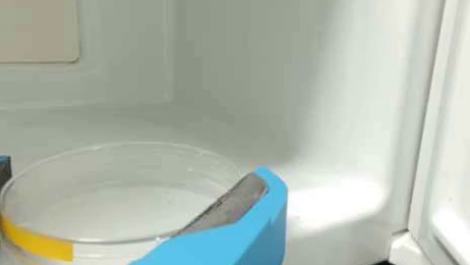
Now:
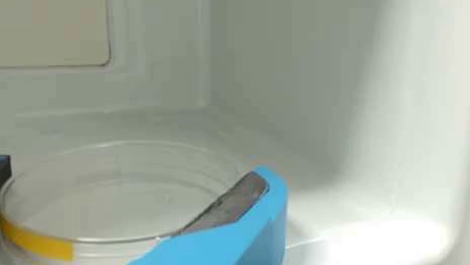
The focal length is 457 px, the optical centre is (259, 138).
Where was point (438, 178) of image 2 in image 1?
[374, 149]
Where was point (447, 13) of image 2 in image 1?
[378, 18]
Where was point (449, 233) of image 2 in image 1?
[382, 192]
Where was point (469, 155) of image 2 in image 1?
[396, 129]
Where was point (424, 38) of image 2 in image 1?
[361, 37]
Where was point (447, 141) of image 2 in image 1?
[379, 119]
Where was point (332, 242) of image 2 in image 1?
[291, 202]
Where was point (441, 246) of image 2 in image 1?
[376, 202]
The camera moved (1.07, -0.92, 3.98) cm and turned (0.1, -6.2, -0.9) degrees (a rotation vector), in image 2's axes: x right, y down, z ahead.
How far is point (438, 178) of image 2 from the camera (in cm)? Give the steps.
Same point in image 1: (374, 149)
Lens distortion: small
With the camera's turn undone = (374, 149) rotated by (-0.1, 6.2, 0.9) degrees = (428, 152)
Shift in y = 152 − 178 = -26 px
Pixels from centre = 152 − 138 = 14 px
Depth = (focal length × move down − pixels from centre × move ahead) ÷ shift = (457 × (-0.92) − 14 × 3.98) ÷ (-26) = (-420.44 − 55.72) ÷ (-26) = -476.16 ÷ (-26) = 18.3 cm
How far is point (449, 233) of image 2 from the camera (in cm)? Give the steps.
Same point in image 1: (382, 192)
Lens distortion: small
With the camera's turn undone = (382, 192) rotated by (-0.1, 6.2, 0.9) degrees = (436, 197)
Shift in y = 197 − 233 = -36 px
Pixels from centre = 197 − 138 = 59 px
Depth = (focal length × move down − pixels from centre × move ahead) ÷ shift = (457 × (-0.92) − 59 × 3.98) ÷ (-36) = (-420.44 − 234.82) ÷ (-36) = -655.26 ÷ (-36) = 18.2 cm
